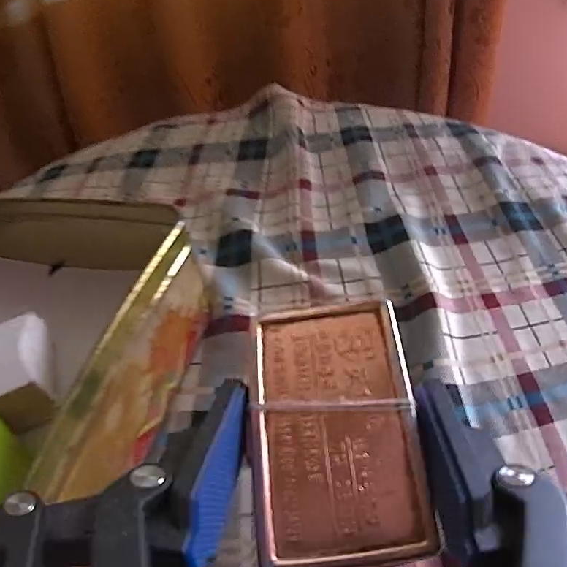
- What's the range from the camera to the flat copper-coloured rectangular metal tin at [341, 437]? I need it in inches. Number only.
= 4.1
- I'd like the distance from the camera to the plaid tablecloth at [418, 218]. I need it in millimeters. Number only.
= 241
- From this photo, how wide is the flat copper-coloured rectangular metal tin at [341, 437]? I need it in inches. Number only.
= 1.6
